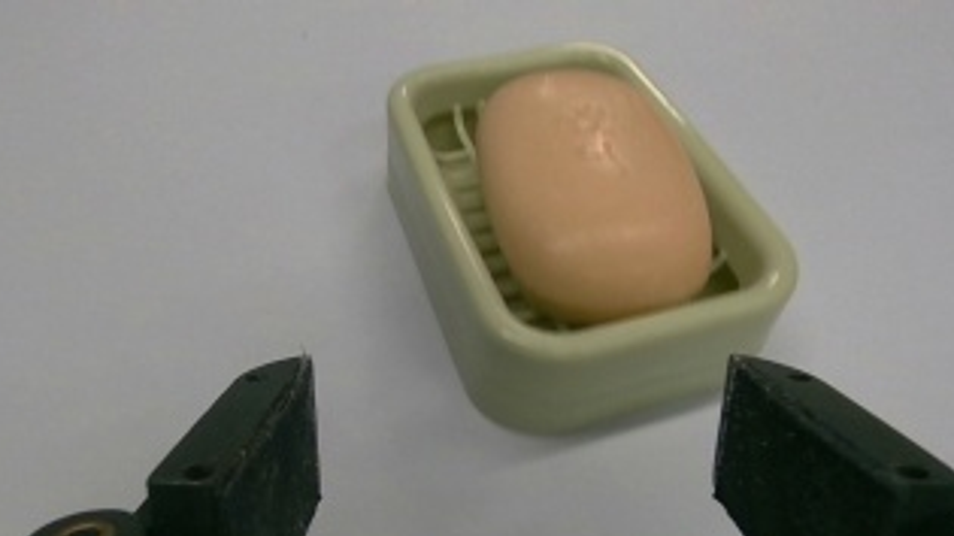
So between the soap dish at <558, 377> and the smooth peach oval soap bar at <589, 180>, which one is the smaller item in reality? smooth peach oval soap bar
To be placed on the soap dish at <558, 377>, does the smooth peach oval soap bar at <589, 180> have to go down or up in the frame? down
